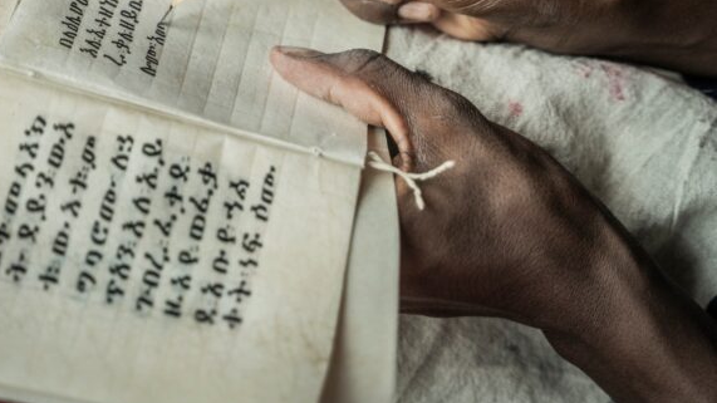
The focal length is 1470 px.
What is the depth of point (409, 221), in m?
0.529
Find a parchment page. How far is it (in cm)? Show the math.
Pixel: (183, 53)
Opposite edges: (21, 0), (364, 128)
Apparent span = √((364 - 21)² + (128 - 0)²) = 366 px
Real span ≈ 13.9 cm
Distance = focal length · real span / apparent span = 1470 · 13.9 / 366 = 55.8 cm
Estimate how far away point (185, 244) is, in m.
0.511
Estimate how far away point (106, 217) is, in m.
0.509
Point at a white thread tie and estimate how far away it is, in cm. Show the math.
Pixel: (408, 176)
Opposite edges: (367, 163), (451, 168)
Apparent span = √((451 - 367)² + (168 - 163)²) = 84 px
Real span ≈ 3.0 cm
Distance = focal length · real span / apparent span = 1470 · 3.0 / 84 = 52.5 cm
